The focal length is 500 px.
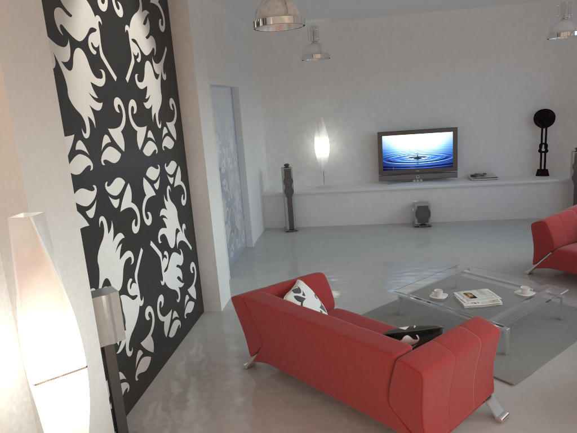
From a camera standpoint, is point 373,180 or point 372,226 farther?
point 373,180

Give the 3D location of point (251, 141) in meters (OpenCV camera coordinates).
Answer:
(-0.61, -1.24, 8.23)

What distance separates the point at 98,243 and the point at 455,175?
6.86m

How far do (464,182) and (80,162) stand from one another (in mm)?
6796

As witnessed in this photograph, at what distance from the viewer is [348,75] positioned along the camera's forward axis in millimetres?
8867

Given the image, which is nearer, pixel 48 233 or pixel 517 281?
pixel 48 233

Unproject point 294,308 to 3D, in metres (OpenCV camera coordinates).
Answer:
(0.04, 0.66, 3.58)

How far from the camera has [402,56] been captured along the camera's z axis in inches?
341

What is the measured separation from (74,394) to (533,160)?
336 inches

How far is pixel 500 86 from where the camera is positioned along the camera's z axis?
8.56 meters

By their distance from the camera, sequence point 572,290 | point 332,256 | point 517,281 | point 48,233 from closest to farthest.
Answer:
point 48,233, point 517,281, point 572,290, point 332,256

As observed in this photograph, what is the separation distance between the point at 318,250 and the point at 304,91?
3.16 meters

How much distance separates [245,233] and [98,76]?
15.2 ft

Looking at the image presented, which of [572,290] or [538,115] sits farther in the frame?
[538,115]

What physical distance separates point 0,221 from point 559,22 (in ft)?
20.5

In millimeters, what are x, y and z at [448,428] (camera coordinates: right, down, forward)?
(979, 1292, 3051)

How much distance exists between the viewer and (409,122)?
890 cm

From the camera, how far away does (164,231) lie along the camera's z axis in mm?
4541

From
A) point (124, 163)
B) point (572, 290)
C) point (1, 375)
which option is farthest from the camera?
point (572, 290)

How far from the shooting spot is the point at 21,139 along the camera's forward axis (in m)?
2.39

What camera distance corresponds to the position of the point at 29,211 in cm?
243

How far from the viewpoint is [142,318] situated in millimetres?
4021

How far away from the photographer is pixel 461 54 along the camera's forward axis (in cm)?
853
